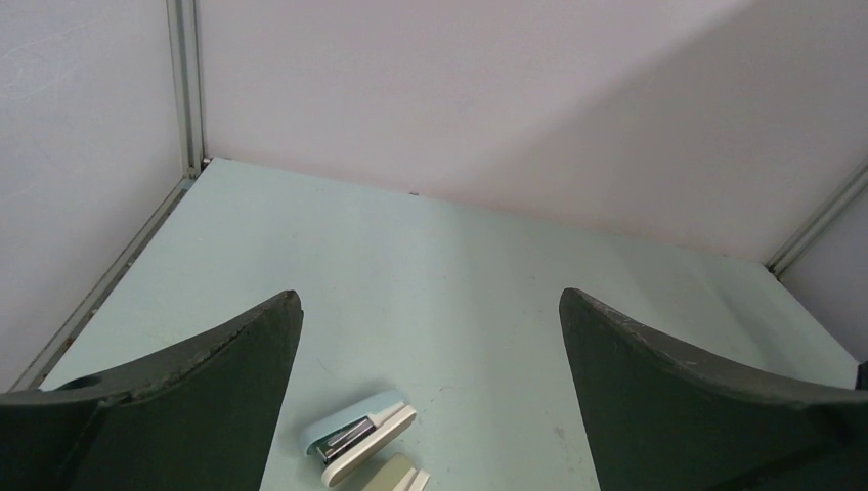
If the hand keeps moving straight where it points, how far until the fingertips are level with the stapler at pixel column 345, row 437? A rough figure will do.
about 4 centimeters
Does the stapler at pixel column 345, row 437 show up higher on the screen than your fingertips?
no
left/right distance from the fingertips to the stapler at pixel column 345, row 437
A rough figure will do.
left: 8 centimeters
